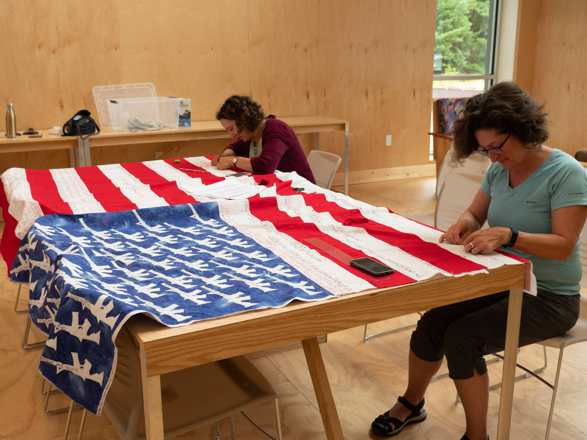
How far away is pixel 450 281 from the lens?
1.23m

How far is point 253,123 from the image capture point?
2914 millimetres

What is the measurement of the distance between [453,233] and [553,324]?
387 mm

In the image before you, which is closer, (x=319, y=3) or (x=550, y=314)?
(x=550, y=314)

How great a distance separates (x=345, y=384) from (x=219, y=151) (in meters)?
3.24

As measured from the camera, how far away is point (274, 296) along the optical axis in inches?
43.5

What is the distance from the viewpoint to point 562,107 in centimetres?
576

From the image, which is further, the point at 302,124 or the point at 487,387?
the point at 302,124

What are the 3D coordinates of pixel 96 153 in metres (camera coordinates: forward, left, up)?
(4.36, 1.63, 0.55)

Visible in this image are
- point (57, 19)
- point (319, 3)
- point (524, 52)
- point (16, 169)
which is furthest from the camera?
point (524, 52)

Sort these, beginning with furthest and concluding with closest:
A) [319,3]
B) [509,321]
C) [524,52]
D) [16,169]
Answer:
[524,52] → [319,3] → [16,169] → [509,321]

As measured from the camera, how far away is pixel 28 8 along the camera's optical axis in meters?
3.92

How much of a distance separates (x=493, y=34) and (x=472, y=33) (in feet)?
1.16

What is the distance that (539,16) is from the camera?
19.1 feet

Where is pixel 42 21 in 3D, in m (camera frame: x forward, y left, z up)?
(3.97, 1.89, 1.50)

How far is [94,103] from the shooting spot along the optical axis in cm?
427

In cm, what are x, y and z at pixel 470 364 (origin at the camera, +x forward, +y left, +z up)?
(143, -48, -39)

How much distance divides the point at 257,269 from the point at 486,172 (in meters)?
0.88

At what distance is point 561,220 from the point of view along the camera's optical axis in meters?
1.43

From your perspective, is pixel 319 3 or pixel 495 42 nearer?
pixel 319 3

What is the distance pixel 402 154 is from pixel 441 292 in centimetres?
455

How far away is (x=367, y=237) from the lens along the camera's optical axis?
1.53 meters

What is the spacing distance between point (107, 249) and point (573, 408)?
1.59 metres
